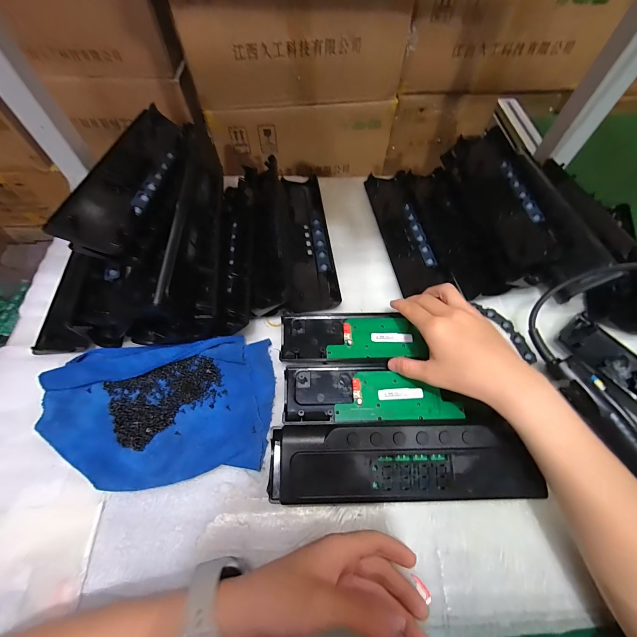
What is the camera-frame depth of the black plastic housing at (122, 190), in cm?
35.3
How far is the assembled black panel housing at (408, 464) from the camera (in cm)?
29.3
